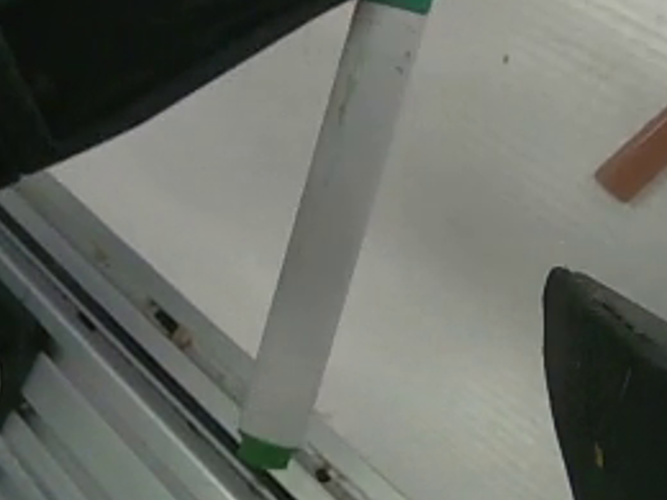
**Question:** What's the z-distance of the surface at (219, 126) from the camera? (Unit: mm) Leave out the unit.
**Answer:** 386

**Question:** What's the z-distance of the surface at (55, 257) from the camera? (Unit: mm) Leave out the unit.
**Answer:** 433

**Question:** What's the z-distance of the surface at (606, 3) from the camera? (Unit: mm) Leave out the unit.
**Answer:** 302

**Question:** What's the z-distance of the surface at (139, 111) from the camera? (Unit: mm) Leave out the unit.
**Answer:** 145

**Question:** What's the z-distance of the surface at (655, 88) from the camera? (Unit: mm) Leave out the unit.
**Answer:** 291

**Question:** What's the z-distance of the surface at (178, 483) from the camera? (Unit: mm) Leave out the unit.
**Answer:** 377

